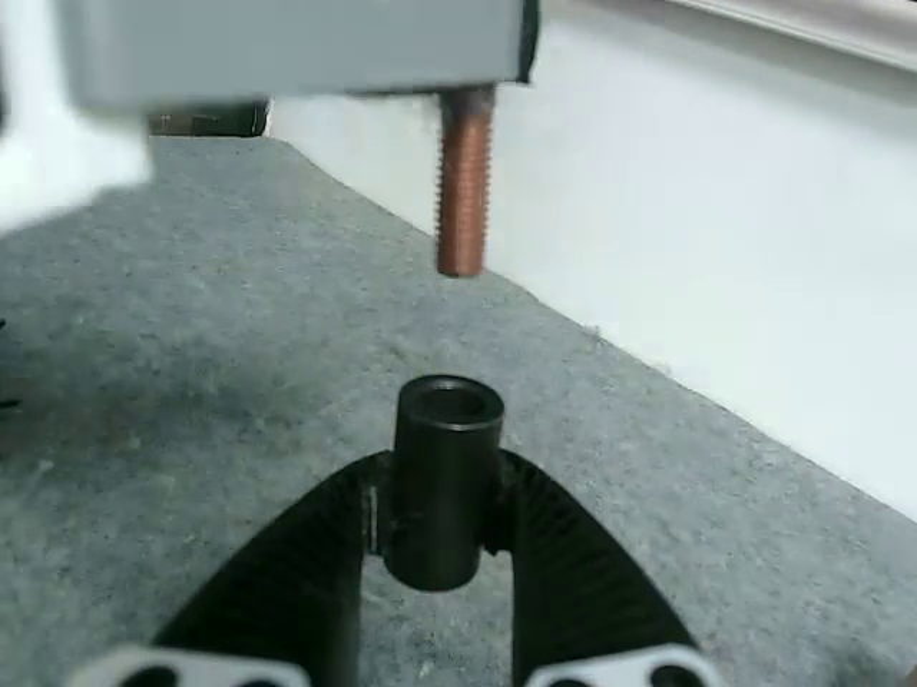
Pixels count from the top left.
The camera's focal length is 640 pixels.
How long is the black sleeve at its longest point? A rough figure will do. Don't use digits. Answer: four centimetres
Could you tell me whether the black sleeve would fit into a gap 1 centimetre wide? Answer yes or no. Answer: no
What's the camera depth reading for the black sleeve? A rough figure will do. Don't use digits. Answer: eleven centimetres
